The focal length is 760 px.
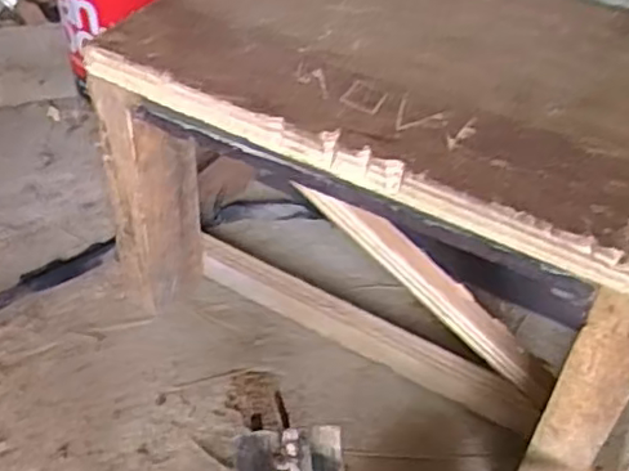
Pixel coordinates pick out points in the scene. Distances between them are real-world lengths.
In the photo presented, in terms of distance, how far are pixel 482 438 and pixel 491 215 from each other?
0.218 m

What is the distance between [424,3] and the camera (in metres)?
0.461

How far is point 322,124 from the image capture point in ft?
1.213

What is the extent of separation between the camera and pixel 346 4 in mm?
457

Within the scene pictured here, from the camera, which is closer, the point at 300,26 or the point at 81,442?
the point at 300,26

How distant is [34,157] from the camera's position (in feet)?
2.230

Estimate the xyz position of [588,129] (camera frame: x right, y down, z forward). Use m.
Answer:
(0.136, -0.053, 0.373)

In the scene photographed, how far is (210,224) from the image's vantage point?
621 millimetres

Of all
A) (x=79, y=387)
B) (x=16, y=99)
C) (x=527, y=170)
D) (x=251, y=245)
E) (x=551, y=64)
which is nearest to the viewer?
(x=527, y=170)

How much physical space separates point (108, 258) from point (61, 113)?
0.710ft

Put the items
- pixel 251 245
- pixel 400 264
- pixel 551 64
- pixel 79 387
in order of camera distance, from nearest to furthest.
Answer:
pixel 551 64 → pixel 400 264 → pixel 79 387 → pixel 251 245

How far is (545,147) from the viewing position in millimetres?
361

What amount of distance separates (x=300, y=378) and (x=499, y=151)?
23.7 cm

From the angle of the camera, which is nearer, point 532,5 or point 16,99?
point 532,5

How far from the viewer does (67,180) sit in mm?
658

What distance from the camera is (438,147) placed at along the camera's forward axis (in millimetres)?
357

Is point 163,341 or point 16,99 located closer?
point 163,341

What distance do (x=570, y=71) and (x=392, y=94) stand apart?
0.103 metres

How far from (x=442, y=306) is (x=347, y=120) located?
0.466 ft

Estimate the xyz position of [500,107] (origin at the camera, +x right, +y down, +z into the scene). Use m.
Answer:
(0.095, -0.066, 0.385)

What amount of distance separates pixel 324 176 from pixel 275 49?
0.287ft

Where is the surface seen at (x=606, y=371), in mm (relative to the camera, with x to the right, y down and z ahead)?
(134, 62, 345)

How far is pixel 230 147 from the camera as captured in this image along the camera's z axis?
403mm
